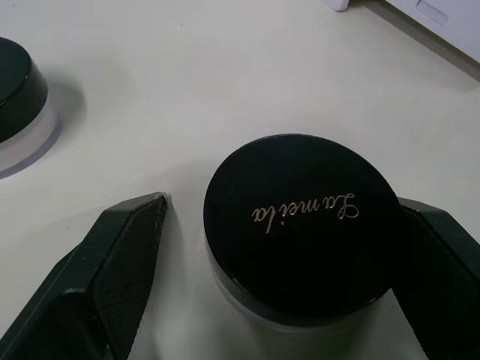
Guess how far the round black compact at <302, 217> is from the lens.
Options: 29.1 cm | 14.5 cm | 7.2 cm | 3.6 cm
7.2 cm
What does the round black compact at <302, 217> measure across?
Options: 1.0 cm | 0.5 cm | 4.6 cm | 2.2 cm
4.6 cm
